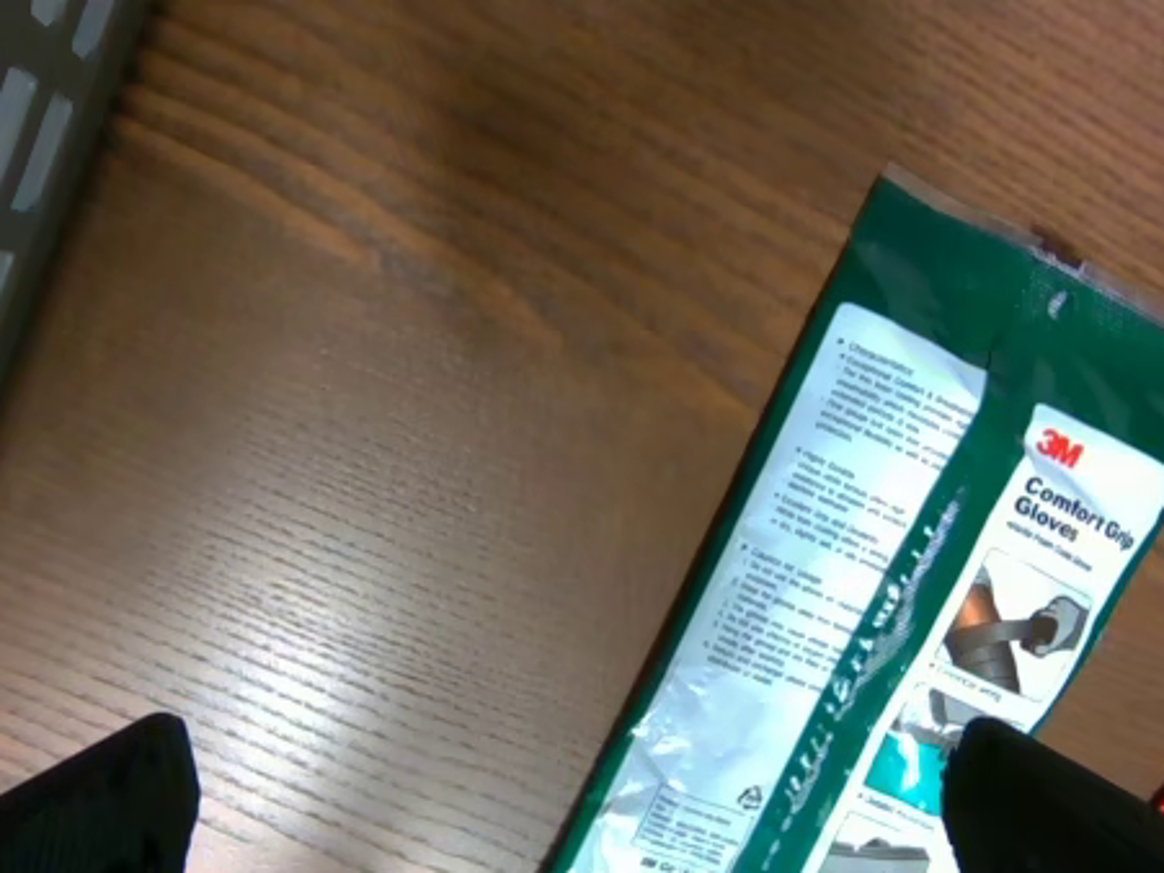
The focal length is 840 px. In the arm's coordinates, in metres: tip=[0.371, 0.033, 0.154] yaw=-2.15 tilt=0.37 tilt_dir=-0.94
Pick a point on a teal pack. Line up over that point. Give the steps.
Teal pack: pixel (984, 435)
Spot straight below the gripper: (487, 520)
Offset right in the image ~ 0.150 m
Offset up in the image ~ 0.026 m
Image right, in the arm's axes = (cos(yaw), sin(yaw)) = (cos(-2.15), sin(-2.15)) = (-0.547, -0.837)
Image up, in the arm's axes = (-sin(yaw), cos(yaw)) = (0.837, -0.547)
Move = offset right * image right + offset up * image up = 0.150 * (-0.547, -0.837) + 0.026 * (0.837, -0.547) = (-0.060, -0.140) m
Goal = tip + move = (0.371, 0.033) + (-0.060, -0.140) = (0.311, -0.107) m
Length of the move = sqrt((-0.060)**2 + (-0.140)**2) = 0.152 m
Lined up to begin with (within 0.02 m)? 0.152 >= 0.02, so no
